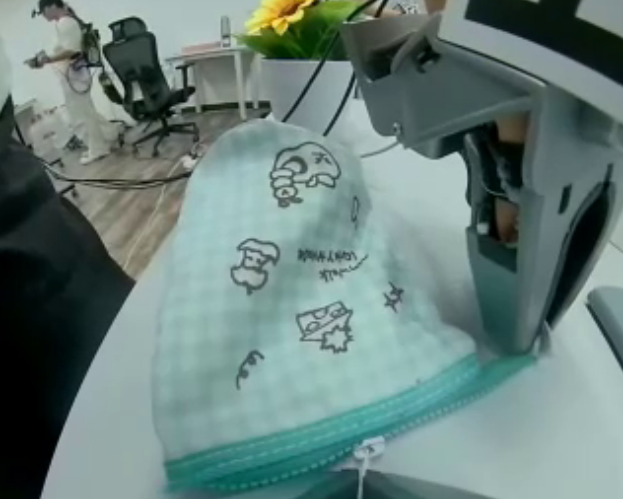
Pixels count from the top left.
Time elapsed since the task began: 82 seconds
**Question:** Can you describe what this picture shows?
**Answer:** A gripper holds the corner of a light green checked zip pouch with cartoon drawings on a white table, with a yellow flower, an office chair and a person in the background.

**Question:** How much distance lies between the pouch near (x=273, y=308) and pixel (x=204, y=129), point to point? I need it in mm.
**Answer:** It comes to 2893 mm.

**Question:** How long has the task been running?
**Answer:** 82 seconds

**Question:** Need the closer of pixel (x=204, y=129) and pixel (x=584, y=334) to the camera.
**Answer:** pixel (x=584, y=334)

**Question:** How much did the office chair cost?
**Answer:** I can't tell the chair's price from a photo.

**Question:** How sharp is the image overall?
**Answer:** Somewhat soft and blurry

**Question:** Work out how far the pouch near (x=273, y=308) is from the camera's viewpoint. I need it in mm.
**Answer:** 124 mm, roughly.

**Question:** What's the difference between how far pixel (x=198, y=66) is and how far pixel (x=312, y=393) is from the camera? I need it in mm.
**Answer:** Roughly 2568 mm farther from the camera.

